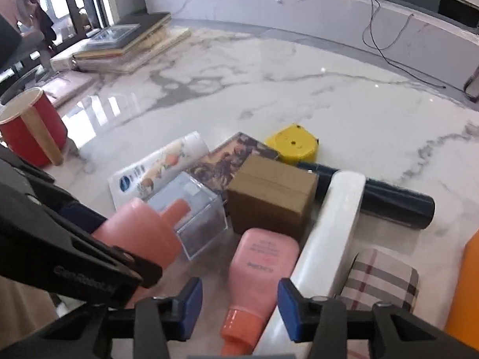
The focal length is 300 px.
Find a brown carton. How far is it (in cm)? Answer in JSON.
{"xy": [271, 196], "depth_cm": 20.3}
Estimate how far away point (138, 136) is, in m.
0.35
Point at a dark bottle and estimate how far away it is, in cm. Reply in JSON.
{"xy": [383, 198], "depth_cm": 23.0}
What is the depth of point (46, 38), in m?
1.22
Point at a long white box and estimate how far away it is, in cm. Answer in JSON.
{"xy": [328, 234], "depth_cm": 18.2}
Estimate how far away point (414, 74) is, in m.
1.21
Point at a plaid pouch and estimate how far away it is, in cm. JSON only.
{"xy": [379, 281], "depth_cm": 19.6}
